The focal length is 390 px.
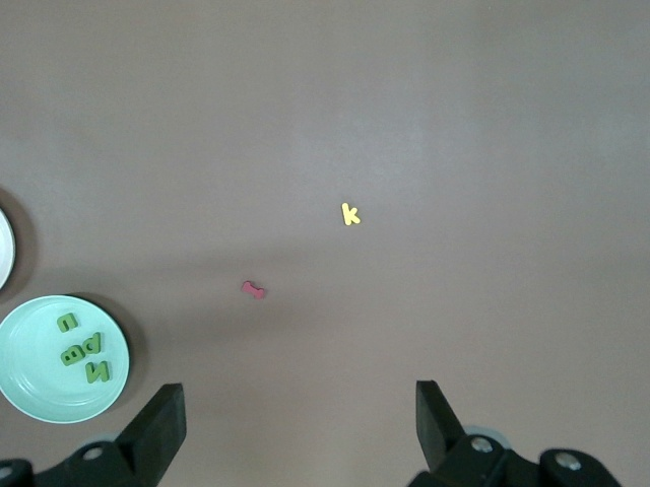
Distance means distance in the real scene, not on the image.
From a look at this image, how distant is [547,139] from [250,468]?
2.307 ft

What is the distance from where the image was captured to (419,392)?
13.8 centimetres

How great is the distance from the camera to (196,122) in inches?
22.68

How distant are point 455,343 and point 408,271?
142 millimetres

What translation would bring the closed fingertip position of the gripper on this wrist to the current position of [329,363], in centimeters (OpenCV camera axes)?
(1.5, 12.8, 45.9)

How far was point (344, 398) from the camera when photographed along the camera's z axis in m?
0.630

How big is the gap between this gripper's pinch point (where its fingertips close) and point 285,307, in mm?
452

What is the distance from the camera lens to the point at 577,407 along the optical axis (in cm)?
64.8

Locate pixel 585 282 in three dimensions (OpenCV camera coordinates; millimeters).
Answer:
(415, 60, 625)

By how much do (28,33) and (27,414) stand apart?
555mm

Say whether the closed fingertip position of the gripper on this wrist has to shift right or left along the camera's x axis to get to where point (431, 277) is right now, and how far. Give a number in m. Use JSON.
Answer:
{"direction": "right", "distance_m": 0.174}

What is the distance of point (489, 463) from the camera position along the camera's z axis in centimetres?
9.7

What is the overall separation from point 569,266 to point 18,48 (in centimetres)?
88.5

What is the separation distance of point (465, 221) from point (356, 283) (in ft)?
0.635

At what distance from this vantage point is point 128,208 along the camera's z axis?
1.920ft

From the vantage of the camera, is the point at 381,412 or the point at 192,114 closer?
the point at 192,114

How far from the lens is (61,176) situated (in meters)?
0.576

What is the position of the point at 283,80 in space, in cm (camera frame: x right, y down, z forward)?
(-6.3, -24.2, 57.4)

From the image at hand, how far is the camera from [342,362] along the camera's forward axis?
24.55 inches

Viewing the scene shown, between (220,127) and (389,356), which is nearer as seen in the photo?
(220,127)

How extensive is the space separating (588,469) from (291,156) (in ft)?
1.772

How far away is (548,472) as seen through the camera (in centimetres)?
9.3

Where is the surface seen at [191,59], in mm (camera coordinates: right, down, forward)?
(-197, -270, 566)

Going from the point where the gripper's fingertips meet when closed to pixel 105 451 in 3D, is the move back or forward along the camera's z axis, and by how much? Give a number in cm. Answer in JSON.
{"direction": "back", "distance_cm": 6.0}

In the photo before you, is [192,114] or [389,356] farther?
[389,356]
